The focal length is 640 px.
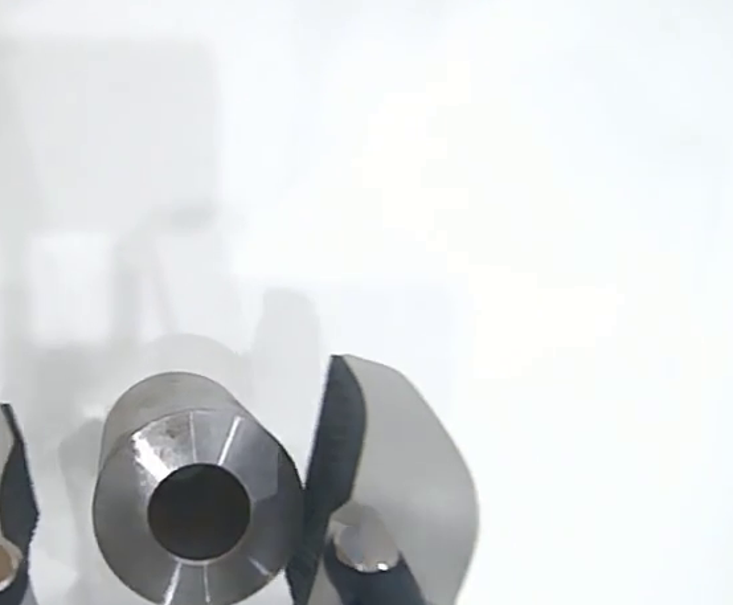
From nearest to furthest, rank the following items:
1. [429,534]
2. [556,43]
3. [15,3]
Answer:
[429,534] → [15,3] → [556,43]

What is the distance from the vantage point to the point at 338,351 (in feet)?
0.548

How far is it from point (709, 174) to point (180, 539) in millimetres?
170

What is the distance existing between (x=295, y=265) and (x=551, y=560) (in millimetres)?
114

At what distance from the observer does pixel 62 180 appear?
141 mm

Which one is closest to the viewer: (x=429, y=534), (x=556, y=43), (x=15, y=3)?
(x=429, y=534)

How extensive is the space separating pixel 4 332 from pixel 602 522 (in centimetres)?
17.4

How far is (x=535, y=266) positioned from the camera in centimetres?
18.3

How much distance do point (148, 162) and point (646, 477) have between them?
6.45 inches

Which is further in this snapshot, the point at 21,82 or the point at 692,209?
the point at 692,209

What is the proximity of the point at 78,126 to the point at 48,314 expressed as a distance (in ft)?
0.148

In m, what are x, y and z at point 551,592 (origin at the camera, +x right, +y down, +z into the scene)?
(0.053, 0.086, 0.195)

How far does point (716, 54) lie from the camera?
0.640 feet

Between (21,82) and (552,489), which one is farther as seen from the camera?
(552,489)

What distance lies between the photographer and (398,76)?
0.167 m

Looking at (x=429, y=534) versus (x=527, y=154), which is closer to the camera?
(x=429, y=534)

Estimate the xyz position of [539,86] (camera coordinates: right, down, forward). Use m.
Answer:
(0.041, -0.052, 0.179)

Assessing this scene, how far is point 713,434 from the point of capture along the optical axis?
20.8 centimetres

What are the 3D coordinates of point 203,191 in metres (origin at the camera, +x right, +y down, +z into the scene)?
(-0.039, -0.025, 0.153)

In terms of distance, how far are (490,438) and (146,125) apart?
0.398ft

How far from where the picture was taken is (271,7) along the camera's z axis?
0.155 meters

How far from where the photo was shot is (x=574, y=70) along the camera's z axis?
0.182m

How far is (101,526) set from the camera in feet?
0.347
